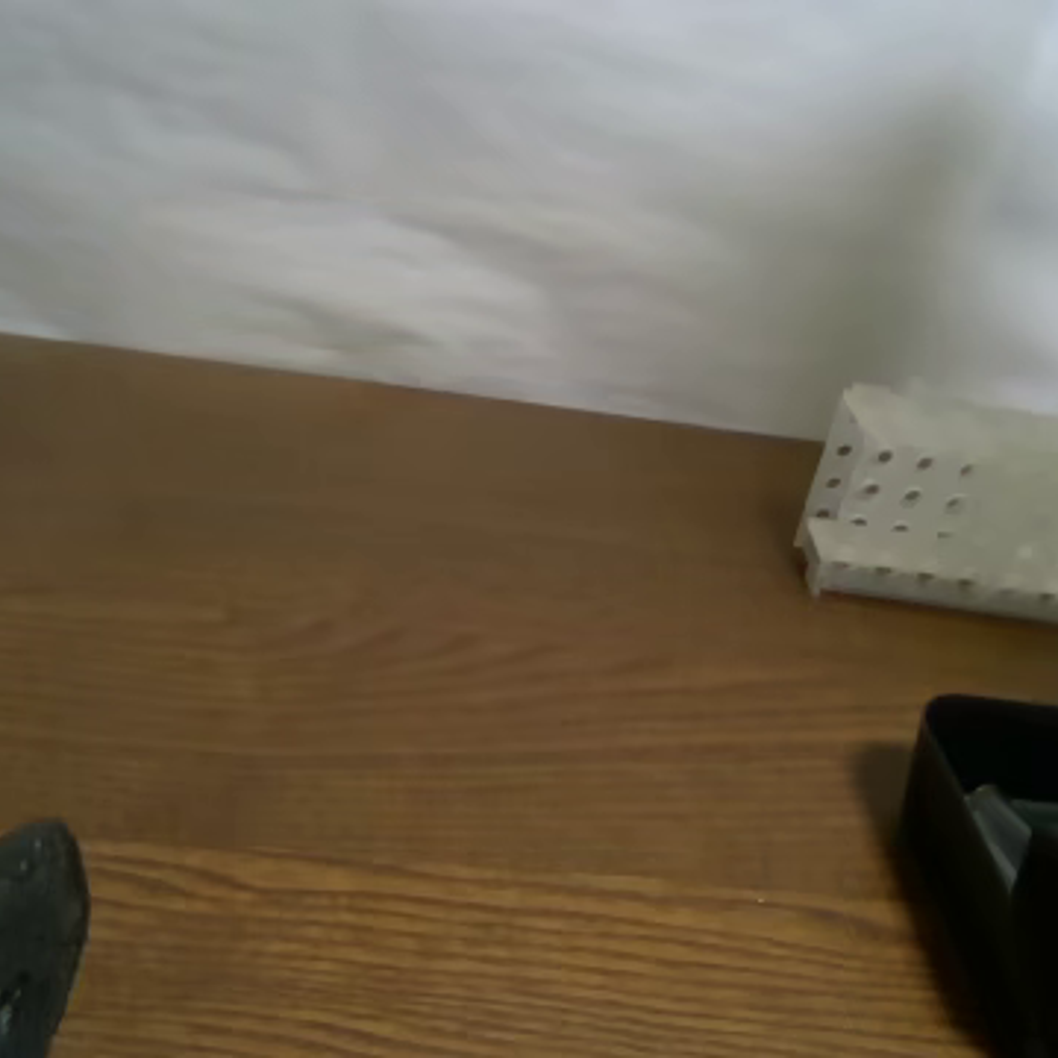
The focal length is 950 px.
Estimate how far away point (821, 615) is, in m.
0.466
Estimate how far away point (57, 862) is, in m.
0.092
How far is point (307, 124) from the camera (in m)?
0.545
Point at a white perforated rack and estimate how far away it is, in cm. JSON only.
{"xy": [1000, 509], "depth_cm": 47.1}
